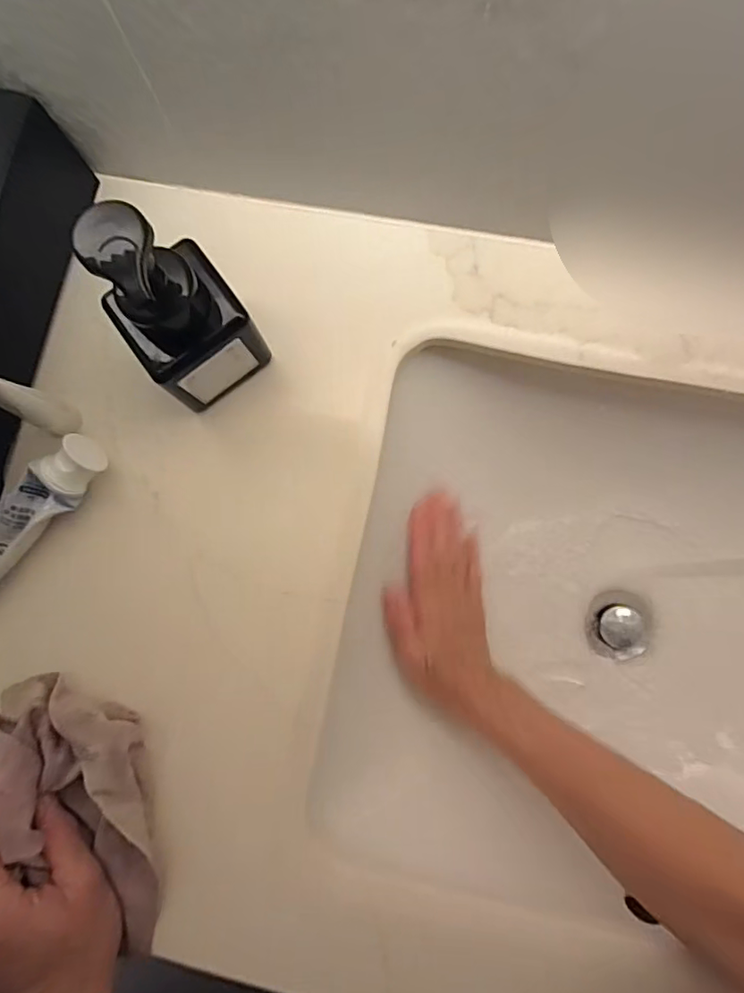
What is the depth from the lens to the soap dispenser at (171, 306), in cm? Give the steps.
Opposite edges: (97, 201), (233, 390)
Real span across the view ≈ 13.1 cm
Span in pixels = √((233 − 97)² + (390 − 201)²) = 233 px
Focal length ≈ 530 px
Distance from the camera = focal length × real span / span in pixels = 530 × 13.1 / 233 = 29.8 cm
